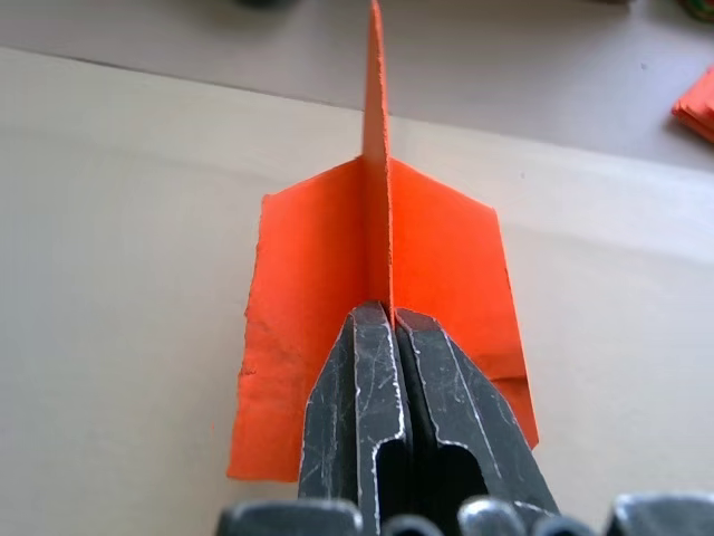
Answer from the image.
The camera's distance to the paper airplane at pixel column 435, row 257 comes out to 13.4 cm.
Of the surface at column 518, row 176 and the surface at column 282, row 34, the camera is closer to the surface at column 518, row 176.
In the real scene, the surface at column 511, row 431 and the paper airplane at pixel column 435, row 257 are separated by 7.7 cm, point to point.
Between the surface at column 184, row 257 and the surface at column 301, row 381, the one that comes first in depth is the surface at column 301, row 381.
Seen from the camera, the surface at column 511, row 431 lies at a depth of 6.2 cm.
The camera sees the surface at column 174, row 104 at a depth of 18.9 cm.
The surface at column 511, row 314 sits 12.8 cm from the camera.
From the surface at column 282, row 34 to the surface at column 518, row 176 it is 13.7 cm.
